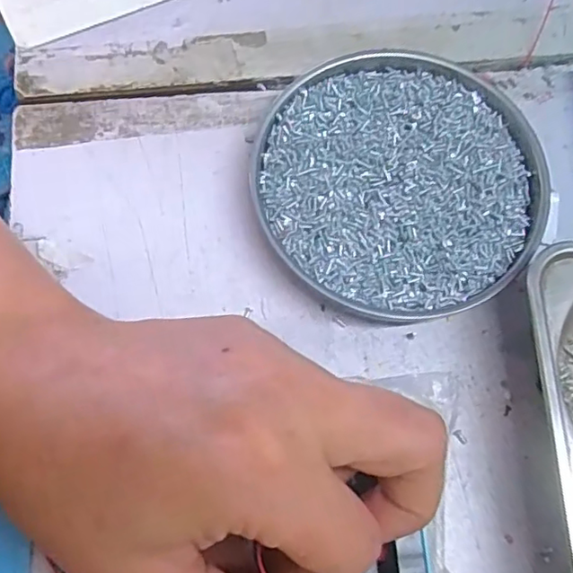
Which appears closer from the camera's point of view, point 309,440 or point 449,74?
point 309,440

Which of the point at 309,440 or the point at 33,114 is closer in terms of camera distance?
the point at 309,440

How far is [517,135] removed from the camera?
0.29m

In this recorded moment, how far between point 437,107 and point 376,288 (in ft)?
0.33

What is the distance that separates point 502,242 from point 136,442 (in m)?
0.20

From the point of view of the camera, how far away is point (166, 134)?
0.31 m

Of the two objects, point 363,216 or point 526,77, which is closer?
point 363,216

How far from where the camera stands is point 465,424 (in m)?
0.26

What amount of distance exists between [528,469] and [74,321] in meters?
0.20

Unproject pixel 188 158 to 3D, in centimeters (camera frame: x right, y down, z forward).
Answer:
(-5.0, -6.6, 30.0)

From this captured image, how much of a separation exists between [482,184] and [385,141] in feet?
0.17

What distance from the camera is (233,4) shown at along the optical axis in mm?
327

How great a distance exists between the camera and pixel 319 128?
29.0 centimetres

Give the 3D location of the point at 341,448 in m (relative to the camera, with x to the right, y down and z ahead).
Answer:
(0.015, 0.044, 0.157)

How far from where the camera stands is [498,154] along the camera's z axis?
0.28 m

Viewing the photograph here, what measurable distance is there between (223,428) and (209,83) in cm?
22.2

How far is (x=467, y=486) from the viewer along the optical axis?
0.26 meters

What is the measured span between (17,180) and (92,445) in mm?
198

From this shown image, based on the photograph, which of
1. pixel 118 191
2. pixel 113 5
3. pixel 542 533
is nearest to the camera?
pixel 542 533

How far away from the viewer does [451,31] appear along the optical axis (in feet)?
1.07

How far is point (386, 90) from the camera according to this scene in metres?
0.30

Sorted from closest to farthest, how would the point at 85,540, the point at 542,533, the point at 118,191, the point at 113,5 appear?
the point at 85,540
the point at 542,533
the point at 118,191
the point at 113,5

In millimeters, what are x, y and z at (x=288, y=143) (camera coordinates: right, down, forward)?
(1, -70, 285)
